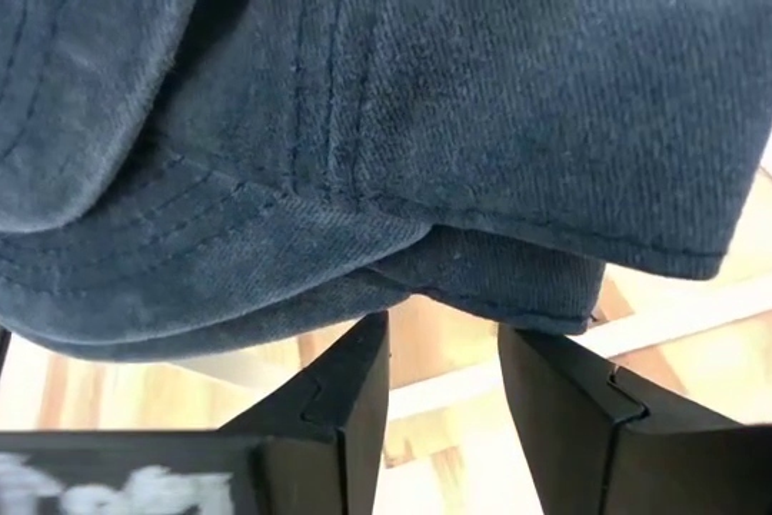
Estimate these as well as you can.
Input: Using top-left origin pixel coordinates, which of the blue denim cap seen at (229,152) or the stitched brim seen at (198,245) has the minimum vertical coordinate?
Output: the blue denim cap
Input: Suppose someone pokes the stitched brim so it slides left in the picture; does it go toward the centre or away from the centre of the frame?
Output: away from the centre
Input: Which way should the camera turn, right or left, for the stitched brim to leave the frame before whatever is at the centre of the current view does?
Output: right
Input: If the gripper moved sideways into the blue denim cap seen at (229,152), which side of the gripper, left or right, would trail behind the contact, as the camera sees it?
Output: right
